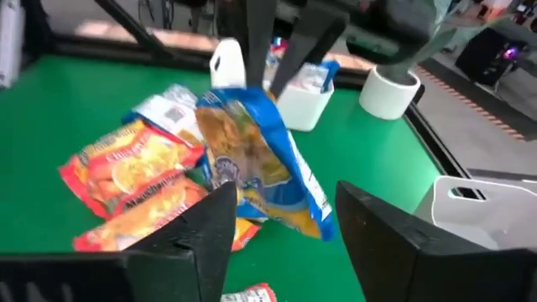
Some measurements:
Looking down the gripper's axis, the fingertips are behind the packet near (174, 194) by 16.1 centimeters.
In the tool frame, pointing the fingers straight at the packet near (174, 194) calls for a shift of 11.1 centimeters to the left and 9.1 centimeters down.
